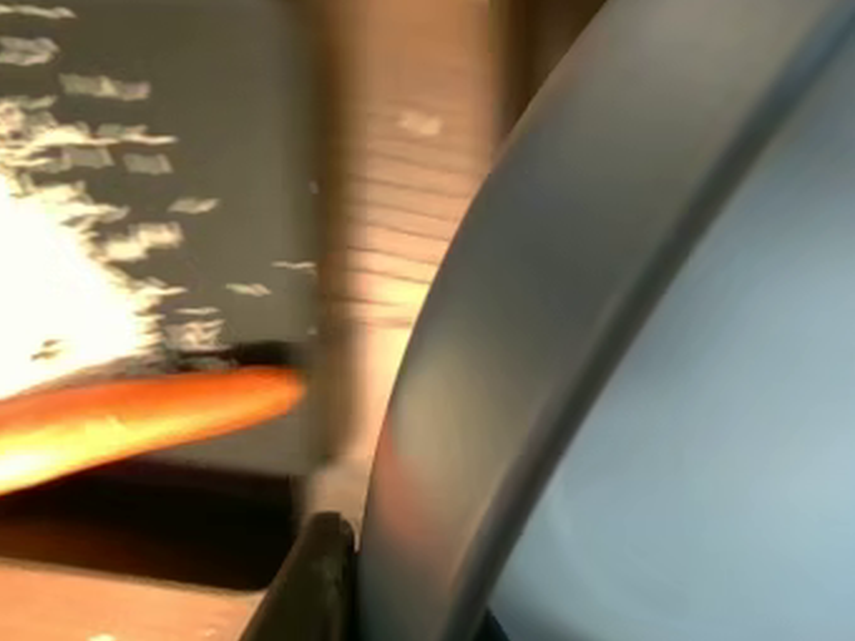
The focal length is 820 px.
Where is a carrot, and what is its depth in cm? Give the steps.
Position in the image: (28, 438)
Opposite edges: (94, 386), (108, 460)
Size in pixels = √((108 - 94)² + (460 - 386)²) = 75 px
Actual size ≈ 2.4 cm
Depth = focal length · actual size / size in pixels = 820 · 2.4 / 75 = 26.2 cm
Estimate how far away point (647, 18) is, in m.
0.071
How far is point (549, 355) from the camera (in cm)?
6.1
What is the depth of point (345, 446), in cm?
27.2
